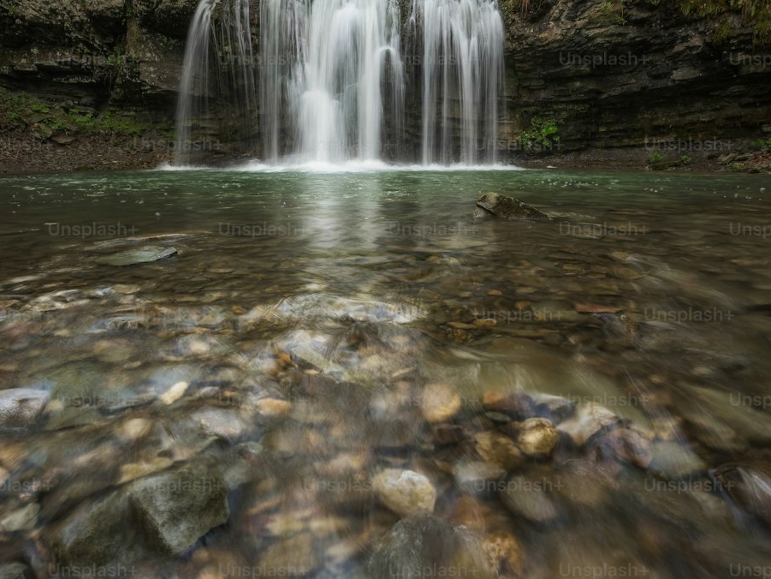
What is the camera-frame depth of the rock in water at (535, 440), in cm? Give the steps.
Edge pixels: (516, 438), (559, 437)
Real size parallel to the image plane: about 11.5 cm
Apparent size = sqrt((559 - 516)^2 + (438 - 437)^2) = 43 px
Focal length: about 540 px
Distance = focal length * real size / apparent size = 540 * 11.5 / 43 = 144.4 cm
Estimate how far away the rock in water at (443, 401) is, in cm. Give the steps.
Edge pixels: (419, 403), (462, 403)
Real size parallel to the image plane: about 12.6 cm
Apparent size = 462 - 419 = 43 px
Distance = focal length * real size / apparent size = 540 * 12.6 / 43 = 158.2 cm
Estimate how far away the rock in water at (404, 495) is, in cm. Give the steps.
Edge pixels: (373, 491), (437, 491)
Real size parallel to the image plane: about 15.1 cm
Apparent size = 437 - 373 = 64 px
Distance = focal length * real size / apparent size = 540 * 15.1 / 64 = 127.4 cm
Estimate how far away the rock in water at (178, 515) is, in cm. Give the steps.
Edge pixels: (139, 525), (222, 480)
Real size parallel to the image plane: about 20.6 cm
Apparent size = sqrt((222 - 139)^2 + (525 - 480)^2) = 94 px
Distance = focal length * real size / apparent size = 540 * 20.6 / 94 = 118.3 cm
